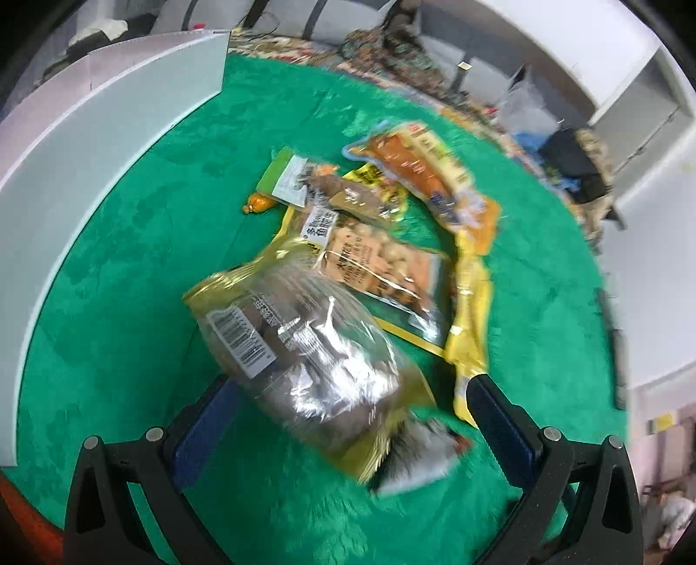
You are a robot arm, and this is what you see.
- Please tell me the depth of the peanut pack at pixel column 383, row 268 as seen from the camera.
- 17.6 centimeters.
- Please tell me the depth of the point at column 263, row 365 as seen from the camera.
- 10.4 centimeters.
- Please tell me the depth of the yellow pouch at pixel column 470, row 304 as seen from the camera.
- 19.4 centimeters.
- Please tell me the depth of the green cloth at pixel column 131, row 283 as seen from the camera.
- 13.7 centimeters.
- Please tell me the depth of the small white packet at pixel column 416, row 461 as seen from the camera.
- 12.4 centimeters.
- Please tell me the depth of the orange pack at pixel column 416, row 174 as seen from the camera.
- 23.8 centimeters.
